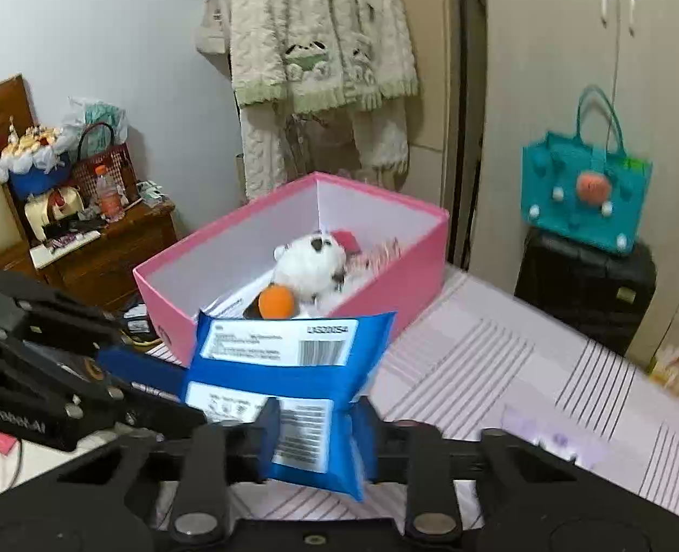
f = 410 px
Of the point at (639,357) and the point at (358,240), the shallower in depth is the point at (358,240).
In the real scene, the point at (58,110) and the point at (346,352) are separated by 53.7 inches, point to point.
The distance from the camera to the point at (58,110) is 39.2 inches.
Taking depth into account, the point at (183,251) and the point at (373,158) are 39.3 inches apart.
The camera depth at the point at (373,158) is 50.9 inches.
